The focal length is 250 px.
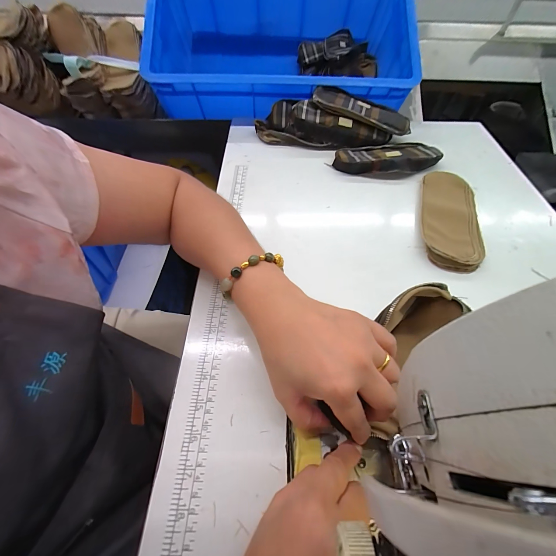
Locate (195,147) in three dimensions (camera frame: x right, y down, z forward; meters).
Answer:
(-0.196, -0.308, 0.595)

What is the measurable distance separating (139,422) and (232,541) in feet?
0.671

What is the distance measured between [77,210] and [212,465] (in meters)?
0.247

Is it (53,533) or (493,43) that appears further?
(493,43)

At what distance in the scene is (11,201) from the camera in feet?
0.557

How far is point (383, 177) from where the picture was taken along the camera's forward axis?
0.427 metres

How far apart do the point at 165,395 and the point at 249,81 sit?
54.9cm

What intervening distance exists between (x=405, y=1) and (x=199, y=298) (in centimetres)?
70.5

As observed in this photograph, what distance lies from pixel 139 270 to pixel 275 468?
2.242 ft

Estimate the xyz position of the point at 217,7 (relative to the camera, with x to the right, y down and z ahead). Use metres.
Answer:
(-0.151, -0.679, 0.631)

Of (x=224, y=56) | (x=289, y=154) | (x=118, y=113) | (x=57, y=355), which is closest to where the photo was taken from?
(x=57, y=355)

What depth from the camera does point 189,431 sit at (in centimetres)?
23.0

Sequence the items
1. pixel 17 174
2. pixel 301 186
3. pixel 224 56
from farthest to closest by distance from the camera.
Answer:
pixel 224 56 > pixel 301 186 > pixel 17 174

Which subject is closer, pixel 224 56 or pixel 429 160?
pixel 429 160

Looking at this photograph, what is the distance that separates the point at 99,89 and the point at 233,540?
2.272 feet

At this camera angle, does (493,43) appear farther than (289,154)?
Yes

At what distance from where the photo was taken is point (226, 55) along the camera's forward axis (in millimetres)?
685

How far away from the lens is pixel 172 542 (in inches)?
7.48

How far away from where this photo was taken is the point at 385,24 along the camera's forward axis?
589 millimetres

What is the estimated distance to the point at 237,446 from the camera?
224 millimetres

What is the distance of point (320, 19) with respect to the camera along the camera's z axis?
68.0 centimetres

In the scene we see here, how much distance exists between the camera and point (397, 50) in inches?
20.59

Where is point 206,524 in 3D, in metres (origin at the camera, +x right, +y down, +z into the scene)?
(-0.056, 0.192, 0.196)
